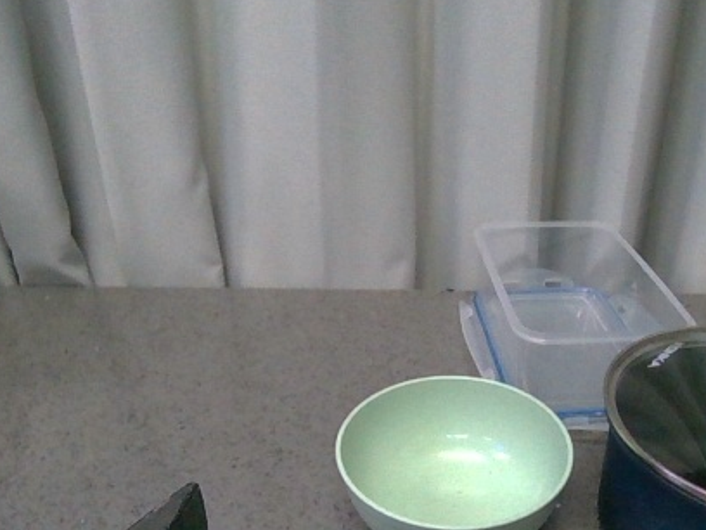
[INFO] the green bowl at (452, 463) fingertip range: 0.360 m
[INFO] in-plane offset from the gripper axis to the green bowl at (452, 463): 0.012 m right; 0.225 m down
